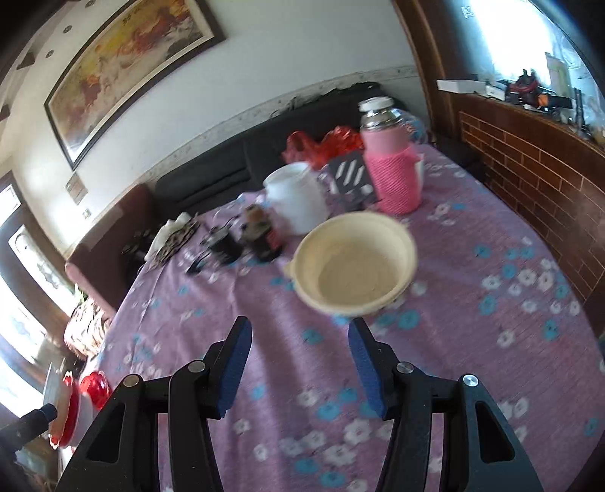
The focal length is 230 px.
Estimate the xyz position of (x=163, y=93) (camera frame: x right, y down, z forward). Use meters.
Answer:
(-0.986, -1.223, 1.143)

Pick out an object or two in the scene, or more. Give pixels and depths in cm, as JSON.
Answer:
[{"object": "cream bowl", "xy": [356, 265], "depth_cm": 30.4}]

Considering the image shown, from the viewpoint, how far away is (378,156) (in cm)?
29.5

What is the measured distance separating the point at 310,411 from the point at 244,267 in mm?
279

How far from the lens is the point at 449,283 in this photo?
0.762 feet

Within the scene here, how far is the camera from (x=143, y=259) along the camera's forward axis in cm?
125.8

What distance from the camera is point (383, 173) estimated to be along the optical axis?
0.308m

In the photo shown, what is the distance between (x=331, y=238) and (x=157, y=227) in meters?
1.639

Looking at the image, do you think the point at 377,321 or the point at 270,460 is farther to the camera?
the point at 377,321

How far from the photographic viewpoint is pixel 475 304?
7.88 inches

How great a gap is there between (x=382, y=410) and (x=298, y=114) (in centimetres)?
146.9

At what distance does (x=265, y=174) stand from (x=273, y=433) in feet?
4.416

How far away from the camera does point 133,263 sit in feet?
4.079

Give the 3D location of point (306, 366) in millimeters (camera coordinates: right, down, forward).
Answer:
(9, 114, 234)

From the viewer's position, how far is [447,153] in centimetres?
86.2

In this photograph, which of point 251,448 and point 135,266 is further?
point 135,266

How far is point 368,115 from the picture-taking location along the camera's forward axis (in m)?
0.268

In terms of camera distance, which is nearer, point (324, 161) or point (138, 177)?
point (324, 161)
